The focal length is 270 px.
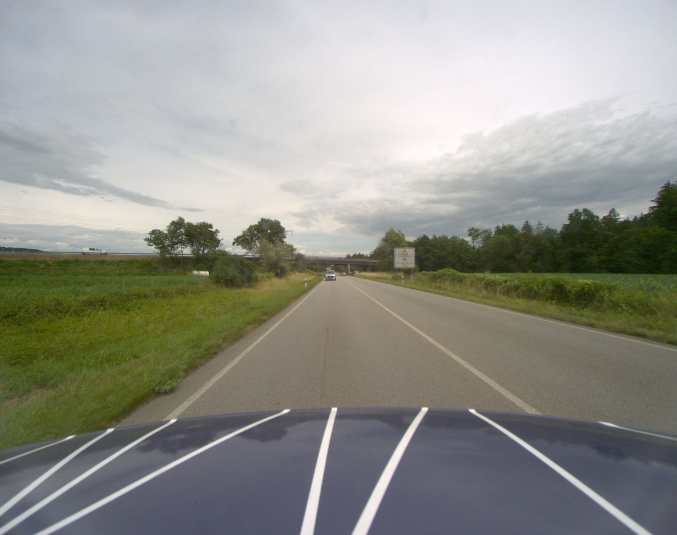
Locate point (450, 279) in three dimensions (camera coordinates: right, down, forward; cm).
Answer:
(1040, 112, 2501)

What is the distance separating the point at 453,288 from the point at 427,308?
13.0 m

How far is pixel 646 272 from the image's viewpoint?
7364 cm

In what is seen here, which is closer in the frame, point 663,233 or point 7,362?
point 7,362

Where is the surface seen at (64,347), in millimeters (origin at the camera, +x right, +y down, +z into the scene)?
(-6805, 1995, 6505)

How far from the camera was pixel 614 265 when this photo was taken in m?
78.1

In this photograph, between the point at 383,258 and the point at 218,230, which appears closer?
the point at 383,258

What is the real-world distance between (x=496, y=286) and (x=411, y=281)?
14.0 meters

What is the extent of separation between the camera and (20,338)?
300 inches

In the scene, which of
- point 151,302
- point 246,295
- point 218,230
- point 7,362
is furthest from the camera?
point 218,230

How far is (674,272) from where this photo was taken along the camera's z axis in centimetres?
6900

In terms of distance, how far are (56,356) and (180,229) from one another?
7547 cm

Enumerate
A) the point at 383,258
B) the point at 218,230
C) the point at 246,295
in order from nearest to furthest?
the point at 246,295
the point at 383,258
the point at 218,230

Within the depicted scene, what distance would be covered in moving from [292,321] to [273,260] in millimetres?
38721

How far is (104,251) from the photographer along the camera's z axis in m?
67.1

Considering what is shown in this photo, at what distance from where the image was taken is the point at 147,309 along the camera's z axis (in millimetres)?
12353

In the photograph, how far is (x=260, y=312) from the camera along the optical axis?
36.3 feet

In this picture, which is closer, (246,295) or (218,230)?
(246,295)

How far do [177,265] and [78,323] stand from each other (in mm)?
70082

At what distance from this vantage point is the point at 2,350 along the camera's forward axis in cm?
641

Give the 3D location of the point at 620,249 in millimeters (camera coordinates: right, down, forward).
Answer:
(82062, -5087, 79063)

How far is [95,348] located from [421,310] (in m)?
10.4

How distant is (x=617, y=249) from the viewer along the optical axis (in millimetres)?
80440
